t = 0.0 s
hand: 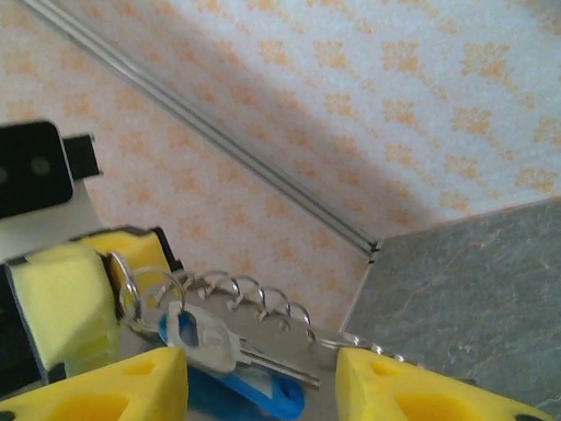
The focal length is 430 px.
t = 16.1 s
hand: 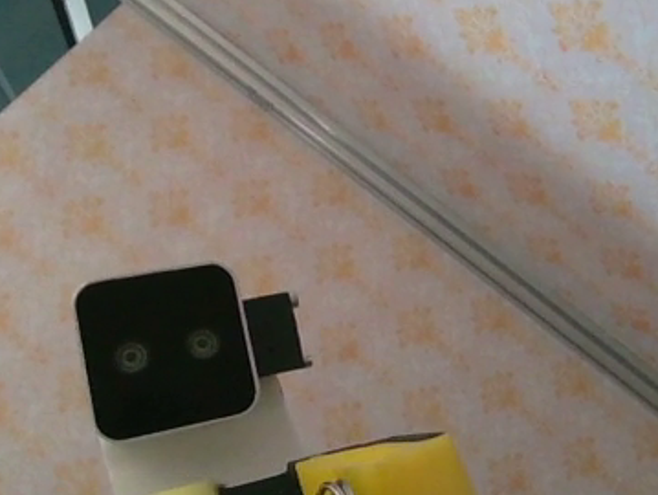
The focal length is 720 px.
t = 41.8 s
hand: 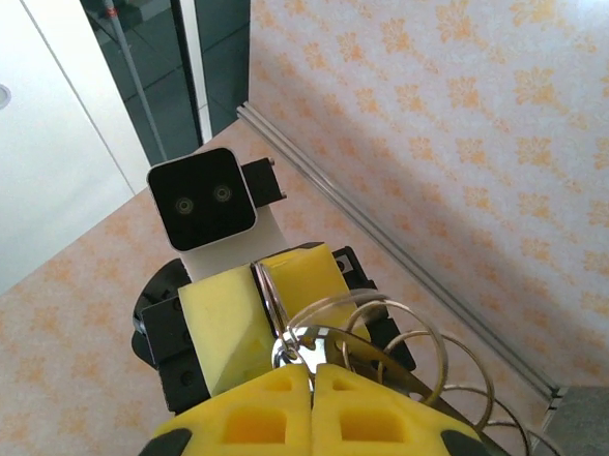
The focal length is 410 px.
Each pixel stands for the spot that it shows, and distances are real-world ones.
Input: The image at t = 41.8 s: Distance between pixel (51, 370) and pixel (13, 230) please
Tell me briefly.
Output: It comes to 198.0 cm.
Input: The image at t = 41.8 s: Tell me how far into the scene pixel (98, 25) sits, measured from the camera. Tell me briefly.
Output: Maybe 217.6 cm.
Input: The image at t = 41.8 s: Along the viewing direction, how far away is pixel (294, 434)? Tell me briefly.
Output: About 6.2 cm from the camera.
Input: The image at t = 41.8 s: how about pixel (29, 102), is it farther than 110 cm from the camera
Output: yes
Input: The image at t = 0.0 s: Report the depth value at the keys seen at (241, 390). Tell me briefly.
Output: Roughly 12.8 cm from the viewpoint.
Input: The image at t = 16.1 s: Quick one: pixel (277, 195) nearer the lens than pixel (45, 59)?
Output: yes
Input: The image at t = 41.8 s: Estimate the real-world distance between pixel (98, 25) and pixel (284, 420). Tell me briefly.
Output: Roughly 262.0 cm.
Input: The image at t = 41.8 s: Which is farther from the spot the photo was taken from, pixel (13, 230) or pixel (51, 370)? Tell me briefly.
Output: Pixel (13, 230) lies farther out.
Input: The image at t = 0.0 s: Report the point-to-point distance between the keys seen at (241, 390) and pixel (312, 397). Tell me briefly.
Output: 2.8 cm or so.
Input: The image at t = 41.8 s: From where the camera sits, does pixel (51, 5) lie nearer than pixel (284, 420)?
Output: no
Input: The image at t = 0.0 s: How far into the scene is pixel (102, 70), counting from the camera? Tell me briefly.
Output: Around 80.9 cm.
